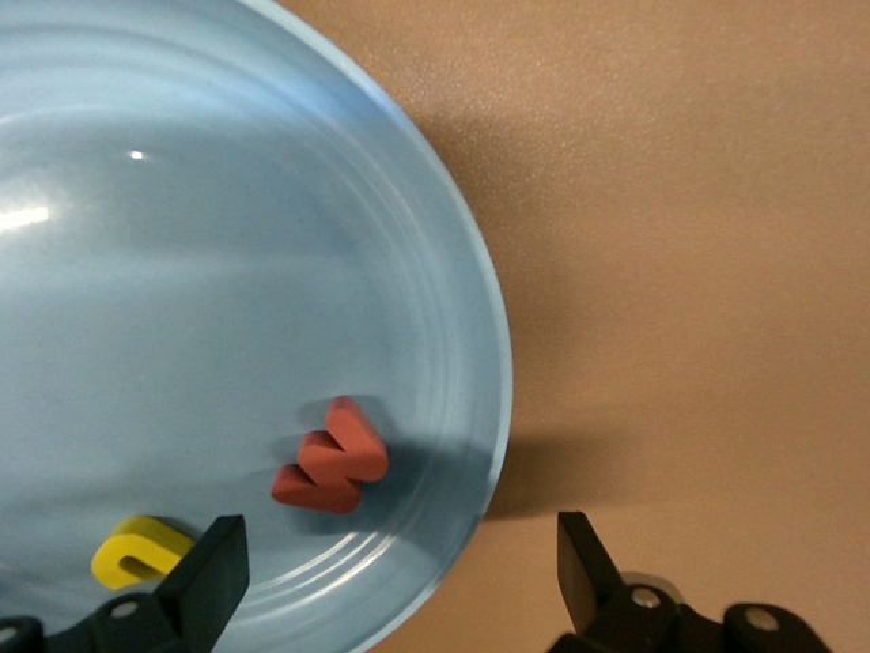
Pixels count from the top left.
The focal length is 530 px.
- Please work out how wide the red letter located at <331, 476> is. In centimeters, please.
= 2.3
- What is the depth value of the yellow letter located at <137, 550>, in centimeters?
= 15.3
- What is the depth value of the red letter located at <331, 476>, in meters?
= 0.150
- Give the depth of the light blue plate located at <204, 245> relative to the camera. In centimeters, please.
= 13.5
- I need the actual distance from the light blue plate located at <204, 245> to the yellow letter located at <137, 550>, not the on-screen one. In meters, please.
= 0.092
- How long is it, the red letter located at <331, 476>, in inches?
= 1.3
